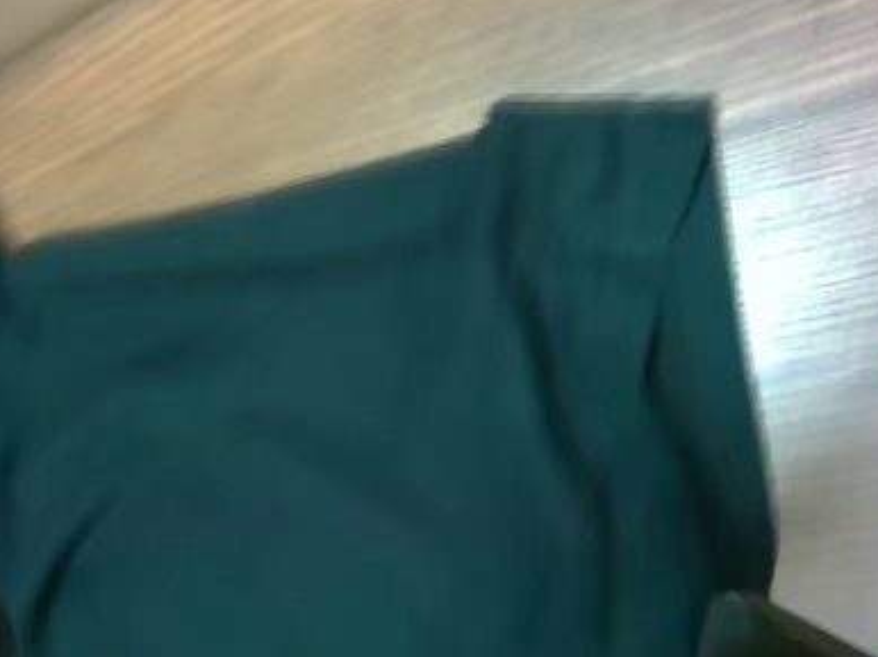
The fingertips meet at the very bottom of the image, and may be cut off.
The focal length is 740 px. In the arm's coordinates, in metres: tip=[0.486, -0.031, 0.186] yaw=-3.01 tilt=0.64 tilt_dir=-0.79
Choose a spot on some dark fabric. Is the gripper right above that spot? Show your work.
Dark fabric: at (312, 433)
Where the gripper would land: (571, 486)
Error right in the image ~ -0.110 m
Error up in the image ~ 0.018 m
Image right, in the arm's axes = (cos(yaw), sin(yaw)) = (cos(-3.01), sin(-3.01)) = (-0.991, -0.131)
Image up, in the arm's axes = (-sin(yaw), cos(yaw)) = (0.131, -0.991)
Move = error right * image right + error up * image up = -0.110 * (-0.991, -0.131) + 0.018 * (0.131, -0.991) = (0.111, -0.003) m
Goal = tip + move = (0.486, -0.031) + (0.111, -0.003) = (0.597, -0.034) m
Distance to move = sqrt(0.111**2 + (-0.003)**2) = 0.111 m
Lined up (within 0.02 m)? 0.111 >= 0.02, so no
